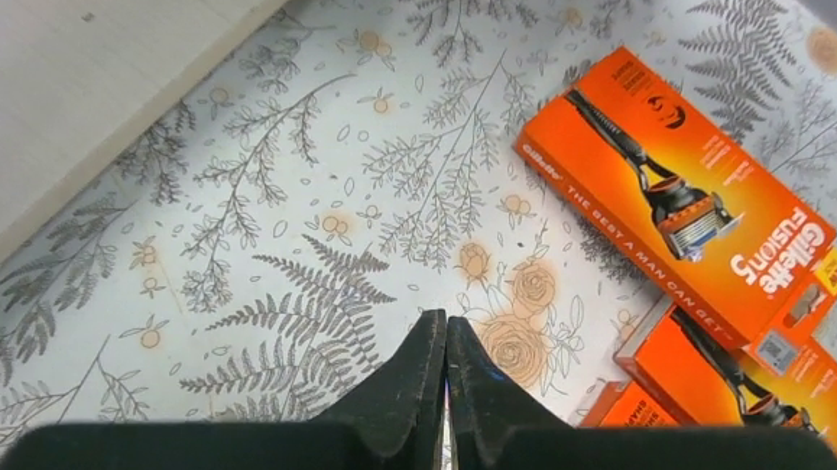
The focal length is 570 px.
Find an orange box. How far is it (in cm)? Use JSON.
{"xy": [733, 246], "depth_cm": 32.4}
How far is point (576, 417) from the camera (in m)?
0.327
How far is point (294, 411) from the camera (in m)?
0.287
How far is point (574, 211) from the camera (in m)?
0.355
